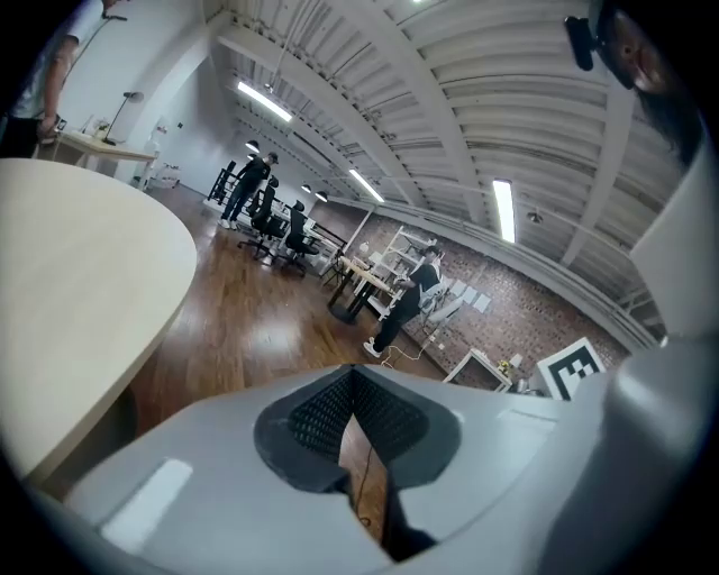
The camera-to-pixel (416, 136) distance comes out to 6.3 feet.
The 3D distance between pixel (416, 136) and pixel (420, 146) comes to 0.7 feet.
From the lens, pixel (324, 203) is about 17.0 feet away.
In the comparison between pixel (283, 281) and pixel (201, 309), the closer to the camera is pixel (201, 309).
